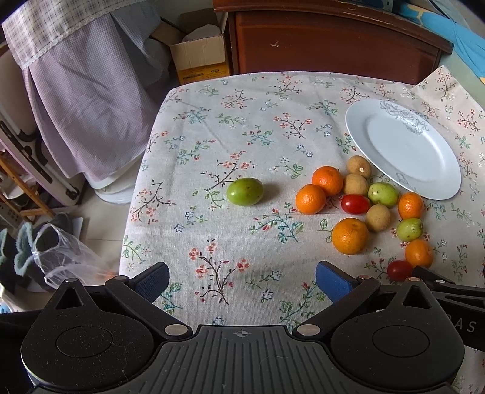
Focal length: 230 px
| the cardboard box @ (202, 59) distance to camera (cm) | 42.4 |
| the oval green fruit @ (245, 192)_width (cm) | 3.4 |
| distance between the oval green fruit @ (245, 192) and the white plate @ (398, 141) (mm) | 242 |
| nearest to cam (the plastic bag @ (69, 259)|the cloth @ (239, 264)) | cloth |
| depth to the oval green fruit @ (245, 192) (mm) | 207 |
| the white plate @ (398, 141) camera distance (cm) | 26.0 |
